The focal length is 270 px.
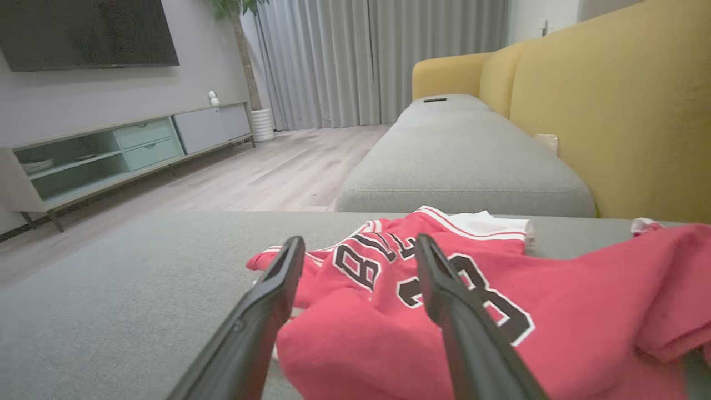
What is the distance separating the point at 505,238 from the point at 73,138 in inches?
87.98

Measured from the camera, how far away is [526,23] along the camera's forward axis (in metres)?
2.164

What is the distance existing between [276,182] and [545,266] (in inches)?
71.28

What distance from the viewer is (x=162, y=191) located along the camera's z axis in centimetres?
196.3

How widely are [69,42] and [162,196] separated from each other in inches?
44.68

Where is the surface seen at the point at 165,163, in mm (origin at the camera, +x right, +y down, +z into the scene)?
(-1464, -450, 2079)

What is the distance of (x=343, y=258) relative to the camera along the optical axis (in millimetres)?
222

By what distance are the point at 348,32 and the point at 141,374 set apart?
154.20 inches

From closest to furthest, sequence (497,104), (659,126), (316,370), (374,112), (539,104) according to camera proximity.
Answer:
(316,370)
(659,126)
(539,104)
(497,104)
(374,112)

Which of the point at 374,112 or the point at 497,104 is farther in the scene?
the point at 374,112

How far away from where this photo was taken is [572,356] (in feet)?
0.520

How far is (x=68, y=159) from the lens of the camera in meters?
1.601

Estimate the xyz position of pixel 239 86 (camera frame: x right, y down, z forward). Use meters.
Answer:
(-1.416, -1.645, 3.301)

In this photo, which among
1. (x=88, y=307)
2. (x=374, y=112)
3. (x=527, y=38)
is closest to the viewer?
(x=88, y=307)

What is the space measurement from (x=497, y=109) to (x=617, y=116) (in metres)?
1.159

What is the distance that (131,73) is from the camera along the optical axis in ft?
6.915

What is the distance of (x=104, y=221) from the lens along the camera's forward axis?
156.6 centimetres

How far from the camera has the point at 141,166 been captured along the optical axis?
1904 mm

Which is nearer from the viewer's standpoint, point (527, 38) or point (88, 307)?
point (88, 307)

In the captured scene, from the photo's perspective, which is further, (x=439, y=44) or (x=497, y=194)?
(x=439, y=44)

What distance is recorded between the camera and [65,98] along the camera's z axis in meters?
1.706

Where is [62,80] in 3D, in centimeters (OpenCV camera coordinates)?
(-192.4, -93.0, 167.8)

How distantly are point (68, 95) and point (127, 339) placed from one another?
2.447 metres
